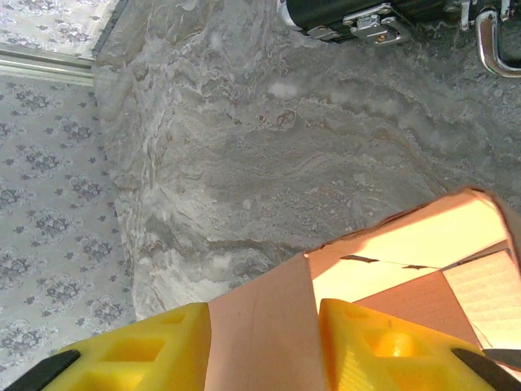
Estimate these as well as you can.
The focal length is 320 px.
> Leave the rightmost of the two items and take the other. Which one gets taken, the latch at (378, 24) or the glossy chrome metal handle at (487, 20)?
the latch
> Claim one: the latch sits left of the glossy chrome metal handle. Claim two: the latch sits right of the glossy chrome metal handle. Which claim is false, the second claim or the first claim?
the second claim
